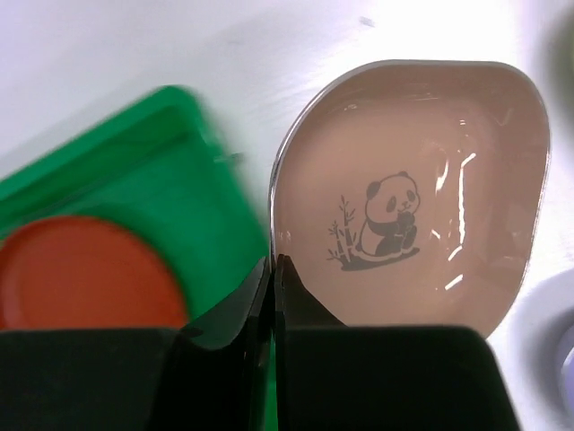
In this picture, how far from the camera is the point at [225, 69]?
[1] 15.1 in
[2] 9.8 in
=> [2]
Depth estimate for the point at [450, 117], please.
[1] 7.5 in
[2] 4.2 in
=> [1]
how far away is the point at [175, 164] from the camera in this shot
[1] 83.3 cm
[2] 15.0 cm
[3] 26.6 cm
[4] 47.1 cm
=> [3]
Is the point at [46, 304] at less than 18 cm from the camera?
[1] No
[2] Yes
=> [1]
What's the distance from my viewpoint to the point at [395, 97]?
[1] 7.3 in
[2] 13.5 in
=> [1]
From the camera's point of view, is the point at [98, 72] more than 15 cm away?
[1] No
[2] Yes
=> [2]
